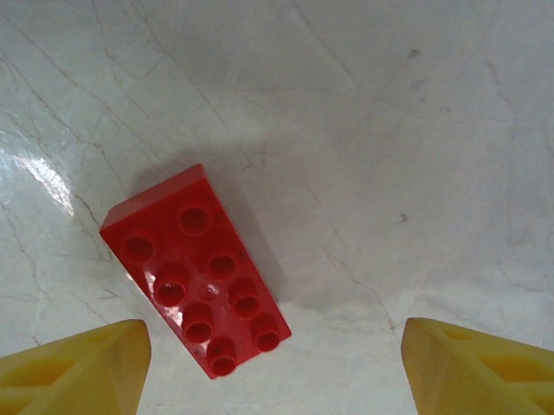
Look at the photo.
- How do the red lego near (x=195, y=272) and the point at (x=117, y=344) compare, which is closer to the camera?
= point at (x=117, y=344)
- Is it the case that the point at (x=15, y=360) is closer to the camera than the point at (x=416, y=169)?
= Yes
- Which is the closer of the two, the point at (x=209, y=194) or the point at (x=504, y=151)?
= point at (x=209, y=194)
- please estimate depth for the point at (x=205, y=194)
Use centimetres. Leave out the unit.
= 9.2
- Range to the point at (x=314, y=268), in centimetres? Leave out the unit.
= 13.2
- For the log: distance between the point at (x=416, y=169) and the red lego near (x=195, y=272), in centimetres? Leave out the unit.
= 9.0
